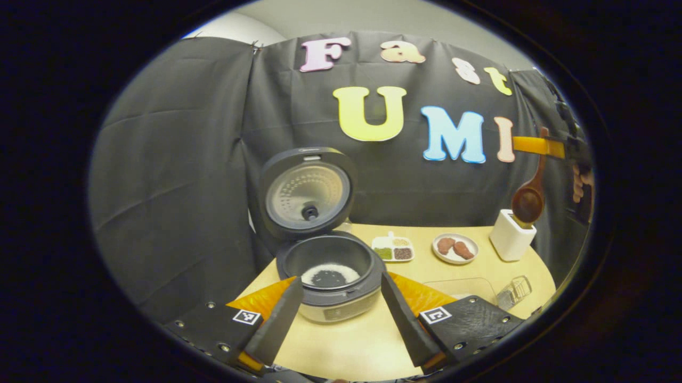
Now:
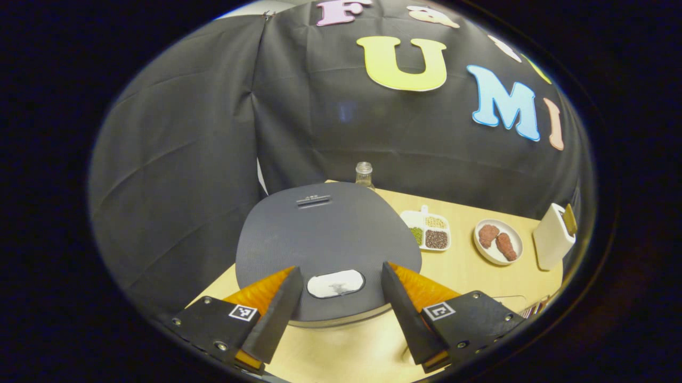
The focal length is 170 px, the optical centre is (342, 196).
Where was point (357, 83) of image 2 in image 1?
[333, 134]
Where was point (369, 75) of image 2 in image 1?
[342, 129]
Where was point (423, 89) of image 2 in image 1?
[384, 138]
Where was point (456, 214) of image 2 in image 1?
[416, 234]
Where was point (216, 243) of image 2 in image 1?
[214, 276]
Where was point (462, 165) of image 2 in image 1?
[418, 196]
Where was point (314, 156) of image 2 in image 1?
hidden
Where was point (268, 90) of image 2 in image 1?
[256, 138]
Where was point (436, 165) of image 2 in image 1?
[397, 198]
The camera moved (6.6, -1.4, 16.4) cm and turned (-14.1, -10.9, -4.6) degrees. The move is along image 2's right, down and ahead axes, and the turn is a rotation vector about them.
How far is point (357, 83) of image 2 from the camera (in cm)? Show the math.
Match in image 1: (333, 134)
Lens distortion: too large to triangulate
Depth by eye ≈ 51.0 cm
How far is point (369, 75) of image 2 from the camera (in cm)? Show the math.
Match in image 1: (342, 129)
Lens distortion: too large to triangulate
Depth by eye ≈ 47.6 cm
